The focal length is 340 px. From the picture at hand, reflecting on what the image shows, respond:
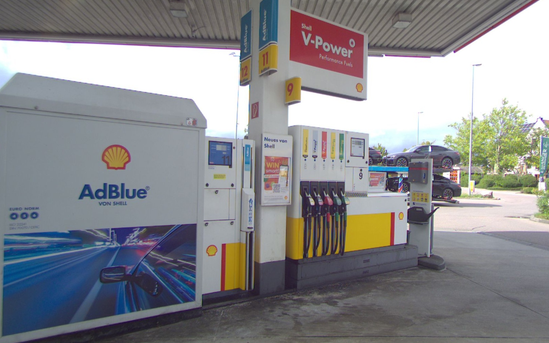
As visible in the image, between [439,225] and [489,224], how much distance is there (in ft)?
7.39

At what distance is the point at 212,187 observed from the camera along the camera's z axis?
3.83 m

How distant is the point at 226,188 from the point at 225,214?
293 mm

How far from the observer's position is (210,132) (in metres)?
3.72

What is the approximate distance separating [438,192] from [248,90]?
772 inches

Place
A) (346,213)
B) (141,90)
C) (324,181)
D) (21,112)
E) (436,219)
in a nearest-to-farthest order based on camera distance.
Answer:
1. (21,112)
2. (141,90)
3. (324,181)
4. (346,213)
5. (436,219)

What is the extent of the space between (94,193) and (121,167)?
12.7 inches

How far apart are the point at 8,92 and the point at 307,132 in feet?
10.4

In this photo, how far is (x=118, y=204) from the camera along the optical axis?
3.18 metres

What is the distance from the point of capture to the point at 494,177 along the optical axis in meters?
50.7

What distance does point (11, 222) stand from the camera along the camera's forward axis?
8.98 ft

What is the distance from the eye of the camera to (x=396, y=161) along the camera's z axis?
20.8 metres

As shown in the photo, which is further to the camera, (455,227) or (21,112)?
(455,227)

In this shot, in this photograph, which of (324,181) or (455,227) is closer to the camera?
(324,181)

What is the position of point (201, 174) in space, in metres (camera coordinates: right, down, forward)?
(-0.82, 0.03, 3.80)

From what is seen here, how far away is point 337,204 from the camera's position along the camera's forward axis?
4.78 metres

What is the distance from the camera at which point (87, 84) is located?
3.09 m

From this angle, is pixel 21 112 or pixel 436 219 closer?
pixel 21 112

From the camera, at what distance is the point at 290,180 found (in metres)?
4.45

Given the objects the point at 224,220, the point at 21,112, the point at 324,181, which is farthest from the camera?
the point at 324,181

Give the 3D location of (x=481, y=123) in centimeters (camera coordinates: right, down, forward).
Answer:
(4327, -967, 6988)

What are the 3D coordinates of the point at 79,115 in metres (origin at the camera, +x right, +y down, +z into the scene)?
(-1.73, -0.48, 3.00)

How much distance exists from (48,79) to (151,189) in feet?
4.09
